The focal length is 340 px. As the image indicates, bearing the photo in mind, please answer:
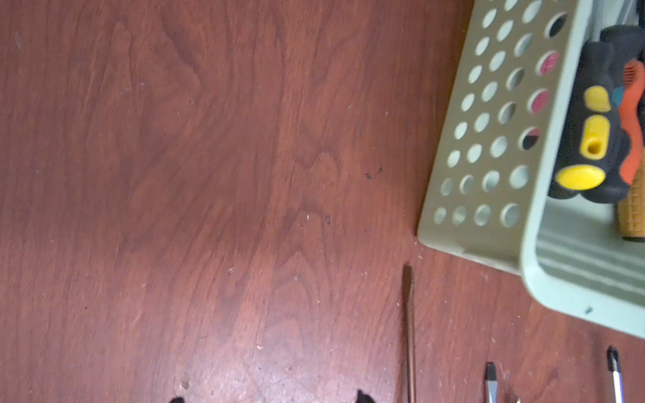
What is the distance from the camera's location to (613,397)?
0.248m

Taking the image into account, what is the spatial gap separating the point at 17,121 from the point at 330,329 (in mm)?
196

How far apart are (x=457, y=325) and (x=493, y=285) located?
34mm

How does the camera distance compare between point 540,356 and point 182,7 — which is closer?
point 182,7

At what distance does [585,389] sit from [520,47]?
0.714 ft

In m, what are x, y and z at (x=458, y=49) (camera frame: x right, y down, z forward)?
(0.081, -0.087, 0.223)

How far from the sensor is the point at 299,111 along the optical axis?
0.632 feet

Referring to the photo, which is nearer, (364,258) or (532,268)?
(532,268)

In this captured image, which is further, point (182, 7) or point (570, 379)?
point (570, 379)

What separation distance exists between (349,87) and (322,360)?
0.150 meters

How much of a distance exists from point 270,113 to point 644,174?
233 millimetres

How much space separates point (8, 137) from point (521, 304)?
309mm

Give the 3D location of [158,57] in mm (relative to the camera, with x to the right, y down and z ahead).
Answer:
(-87, -71, 170)

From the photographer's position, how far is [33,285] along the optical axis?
0.490 feet

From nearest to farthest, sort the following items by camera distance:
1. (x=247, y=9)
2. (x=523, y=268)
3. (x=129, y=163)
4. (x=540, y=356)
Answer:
1. (x=523, y=268)
2. (x=129, y=163)
3. (x=247, y=9)
4. (x=540, y=356)

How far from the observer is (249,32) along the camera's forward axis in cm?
18.5

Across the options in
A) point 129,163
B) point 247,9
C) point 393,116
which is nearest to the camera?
point 129,163

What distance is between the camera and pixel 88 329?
0.157 metres

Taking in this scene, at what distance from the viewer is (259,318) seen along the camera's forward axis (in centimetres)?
18.4

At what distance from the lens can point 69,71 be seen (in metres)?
0.157

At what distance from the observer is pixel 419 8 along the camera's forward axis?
0.215 m

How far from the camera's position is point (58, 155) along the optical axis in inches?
6.07

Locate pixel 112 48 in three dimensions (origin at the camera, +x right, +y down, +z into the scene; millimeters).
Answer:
(-109, -75, 163)
